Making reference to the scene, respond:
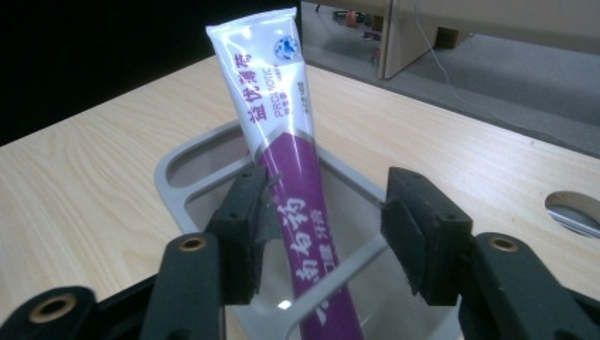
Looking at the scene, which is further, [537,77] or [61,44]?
[537,77]

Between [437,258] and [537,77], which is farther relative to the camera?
[537,77]

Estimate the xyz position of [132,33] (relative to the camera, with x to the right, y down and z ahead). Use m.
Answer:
(-0.285, -0.233, 0.521)

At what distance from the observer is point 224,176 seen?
0.512 ft

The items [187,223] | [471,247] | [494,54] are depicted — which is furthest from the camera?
[494,54]

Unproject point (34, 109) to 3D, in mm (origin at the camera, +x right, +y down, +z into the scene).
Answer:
(-411, -93, 474)

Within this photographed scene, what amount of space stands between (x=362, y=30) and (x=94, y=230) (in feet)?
7.65

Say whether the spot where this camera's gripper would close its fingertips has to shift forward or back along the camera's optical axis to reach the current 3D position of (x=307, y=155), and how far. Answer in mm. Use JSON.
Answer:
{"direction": "forward", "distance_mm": 31}

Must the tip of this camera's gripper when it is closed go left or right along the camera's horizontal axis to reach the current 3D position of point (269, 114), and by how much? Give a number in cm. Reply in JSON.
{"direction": "left", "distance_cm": 2.3}

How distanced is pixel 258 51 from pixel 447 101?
1.61 metres

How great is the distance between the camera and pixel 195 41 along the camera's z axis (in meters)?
0.60

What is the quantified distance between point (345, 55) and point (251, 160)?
1978 millimetres

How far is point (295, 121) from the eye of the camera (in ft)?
0.48

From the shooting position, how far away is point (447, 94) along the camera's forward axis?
1587mm

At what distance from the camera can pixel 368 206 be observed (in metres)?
0.15

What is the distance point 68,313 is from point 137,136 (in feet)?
1.22

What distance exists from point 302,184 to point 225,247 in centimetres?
7.0

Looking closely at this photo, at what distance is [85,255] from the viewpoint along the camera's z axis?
25.8 centimetres

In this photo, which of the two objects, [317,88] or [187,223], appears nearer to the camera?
[187,223]

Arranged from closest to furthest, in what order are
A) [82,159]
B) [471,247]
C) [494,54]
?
[471,247]
[82,159]
[494,54]

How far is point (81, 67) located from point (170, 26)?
0.17 metres

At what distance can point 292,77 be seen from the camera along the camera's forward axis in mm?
151

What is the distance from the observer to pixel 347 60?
6.332 feet

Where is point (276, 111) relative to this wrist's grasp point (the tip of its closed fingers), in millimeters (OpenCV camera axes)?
(-20, -34, 34)

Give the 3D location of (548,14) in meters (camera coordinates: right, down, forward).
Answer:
(0.924, -0.575, 1.134)

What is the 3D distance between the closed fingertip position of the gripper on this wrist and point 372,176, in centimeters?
20.0

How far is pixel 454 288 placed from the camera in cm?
7.4
